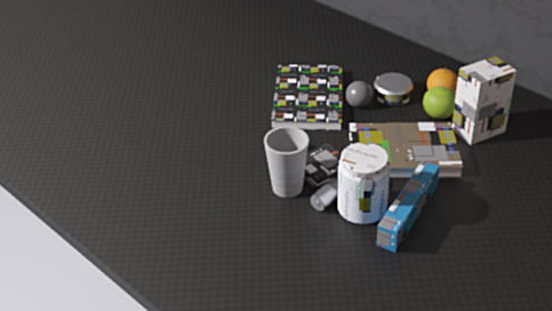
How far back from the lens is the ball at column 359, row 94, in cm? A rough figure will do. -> It's about 158 cm away.
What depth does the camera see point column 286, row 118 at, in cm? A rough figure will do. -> Estimated at 156 cm.
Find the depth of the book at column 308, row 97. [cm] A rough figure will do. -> 162 cm or so.
